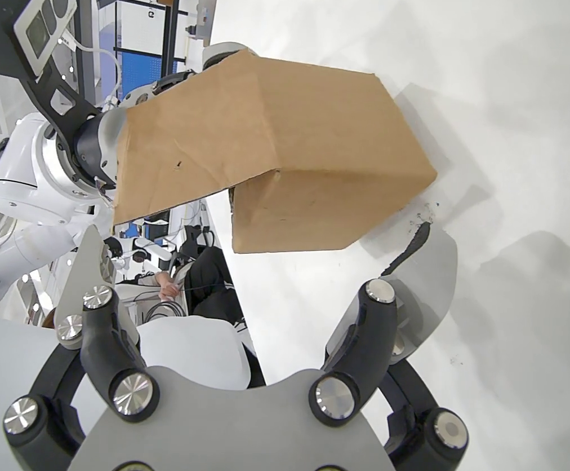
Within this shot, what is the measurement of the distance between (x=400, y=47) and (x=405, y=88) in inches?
1.07

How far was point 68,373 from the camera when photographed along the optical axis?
7.1cm

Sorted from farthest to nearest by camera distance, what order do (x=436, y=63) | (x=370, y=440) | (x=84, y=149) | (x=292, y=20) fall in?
1. (x=292, y=20)
2. (x=84, y=149)
3. (x=436, y=63)
4. (x=370, y=440)

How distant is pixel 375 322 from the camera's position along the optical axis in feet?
0.247

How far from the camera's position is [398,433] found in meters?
0.080

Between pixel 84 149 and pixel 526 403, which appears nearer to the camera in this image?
pixel 526 403

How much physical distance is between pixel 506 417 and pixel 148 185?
0.186m

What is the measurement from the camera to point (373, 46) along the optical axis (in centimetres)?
17.5

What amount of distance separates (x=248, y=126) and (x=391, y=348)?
0.094 metres

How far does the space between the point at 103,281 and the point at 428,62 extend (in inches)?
7.45

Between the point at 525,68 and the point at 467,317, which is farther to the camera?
the point at 467,317

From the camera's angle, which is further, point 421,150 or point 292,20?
point 292,20

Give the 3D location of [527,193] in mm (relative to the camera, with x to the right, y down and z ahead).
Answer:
(99, -17, 114)

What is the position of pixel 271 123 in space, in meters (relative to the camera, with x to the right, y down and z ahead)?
(-0.006, -0.047, 0.110)

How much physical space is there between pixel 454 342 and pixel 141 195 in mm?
166

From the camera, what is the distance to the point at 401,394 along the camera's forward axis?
0.279 ft

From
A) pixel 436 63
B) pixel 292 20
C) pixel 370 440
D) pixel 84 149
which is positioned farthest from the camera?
pixel 292 20

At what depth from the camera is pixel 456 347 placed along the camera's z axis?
0.145 m

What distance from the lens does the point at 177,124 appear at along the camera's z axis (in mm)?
118

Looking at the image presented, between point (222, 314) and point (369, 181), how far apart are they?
106.9 cm

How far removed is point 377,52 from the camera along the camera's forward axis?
0.565 feet

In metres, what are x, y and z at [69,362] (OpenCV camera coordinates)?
(-0.061, 0.037, 0.072)

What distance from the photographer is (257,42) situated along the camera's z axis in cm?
33.8
